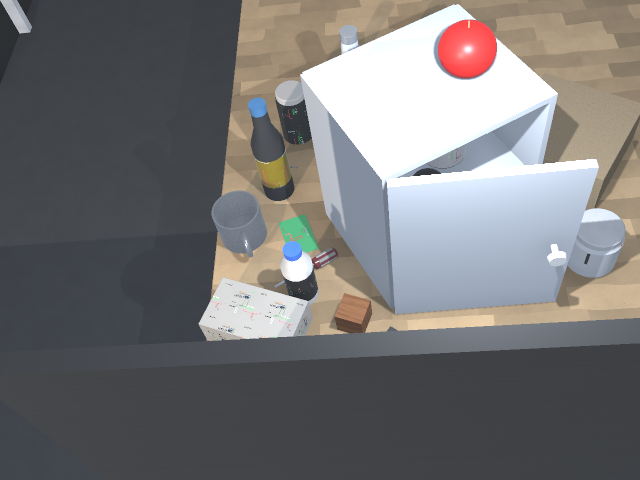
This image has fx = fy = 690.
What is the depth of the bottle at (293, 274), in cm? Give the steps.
Real span ≈ 4.9 cm
Opposite edges: (283, 277), (313, 269)
Span in the image = √((313 − 283)² + (277 − 269)²) = 31 px
Depth = focal length × real span ÷ span in the image = 690 × 4.9 ÷ 31 = 109.1 cm
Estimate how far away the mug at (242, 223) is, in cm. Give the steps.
Real span ≈ 8.2 cm
Opposite edges: (218, 232), (262, 217)
Span in the image = √((262 − 218)² + (232 − 217)²) = 46 px
Depth = focal length × real span ÷ span in the image = 690 × 8.2 ÷ 46 = 123.0 cm
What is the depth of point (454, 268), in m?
1.053
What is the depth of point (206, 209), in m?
2.153
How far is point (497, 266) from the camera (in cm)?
105.2
